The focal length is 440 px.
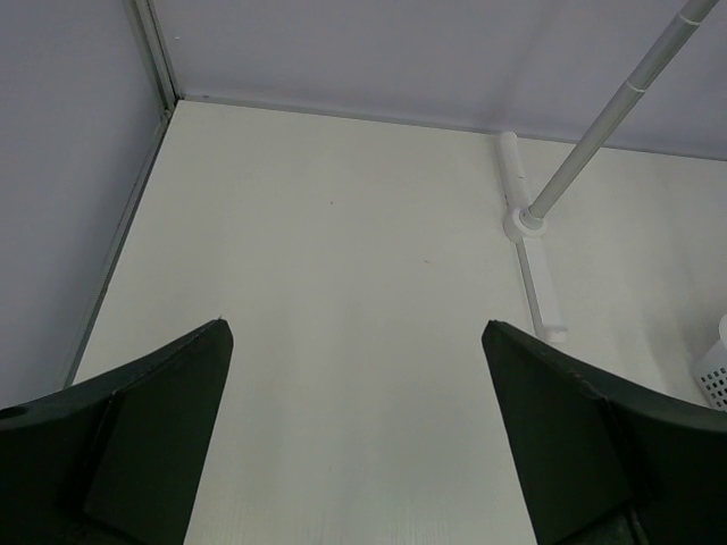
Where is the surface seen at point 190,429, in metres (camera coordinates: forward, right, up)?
(0.115, -0.046, -0.040)

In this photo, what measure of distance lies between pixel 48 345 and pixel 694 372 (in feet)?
2.605

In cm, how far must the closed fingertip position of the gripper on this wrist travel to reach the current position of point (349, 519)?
36.9

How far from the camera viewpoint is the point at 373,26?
2.075 feet

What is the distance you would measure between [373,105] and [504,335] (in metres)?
0.689

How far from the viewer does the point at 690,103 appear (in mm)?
726

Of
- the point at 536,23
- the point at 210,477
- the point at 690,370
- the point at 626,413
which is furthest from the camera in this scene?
the point at 536,23

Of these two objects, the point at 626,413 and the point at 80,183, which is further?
the point at 80,183

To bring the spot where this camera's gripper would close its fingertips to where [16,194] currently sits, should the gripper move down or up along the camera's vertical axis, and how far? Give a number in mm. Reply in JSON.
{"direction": "up", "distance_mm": 100}

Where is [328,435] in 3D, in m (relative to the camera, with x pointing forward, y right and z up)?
(0.481, -0.040, -0.173)

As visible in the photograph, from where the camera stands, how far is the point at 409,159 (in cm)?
70.8

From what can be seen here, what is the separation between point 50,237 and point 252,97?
39.7cm

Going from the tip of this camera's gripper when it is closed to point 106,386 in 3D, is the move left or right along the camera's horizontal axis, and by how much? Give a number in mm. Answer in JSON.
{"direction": "left", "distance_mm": 51}

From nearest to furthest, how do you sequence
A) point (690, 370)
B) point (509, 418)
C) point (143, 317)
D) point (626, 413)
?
point (626, 413) → point (509, 418) → point (143, 317) → point (690, 370)

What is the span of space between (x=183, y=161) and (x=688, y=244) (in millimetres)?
785

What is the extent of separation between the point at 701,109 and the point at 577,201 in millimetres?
277

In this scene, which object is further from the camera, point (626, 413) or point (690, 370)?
point (690, 370)

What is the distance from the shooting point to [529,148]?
75.7 cm

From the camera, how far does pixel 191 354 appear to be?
0.380ft

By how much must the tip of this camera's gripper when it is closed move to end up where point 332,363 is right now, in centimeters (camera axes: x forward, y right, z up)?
(37.3, -3.7, -8.3)

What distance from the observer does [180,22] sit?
25.03 inches

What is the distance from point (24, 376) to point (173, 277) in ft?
0.603

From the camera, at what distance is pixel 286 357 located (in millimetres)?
520

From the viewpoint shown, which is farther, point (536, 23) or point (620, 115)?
point (536, 23)

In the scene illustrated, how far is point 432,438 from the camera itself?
49.1 centimetres

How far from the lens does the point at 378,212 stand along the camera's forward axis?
64.6 centimetres

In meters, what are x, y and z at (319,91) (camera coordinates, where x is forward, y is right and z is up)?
(0.729, -0.075, 0.306)
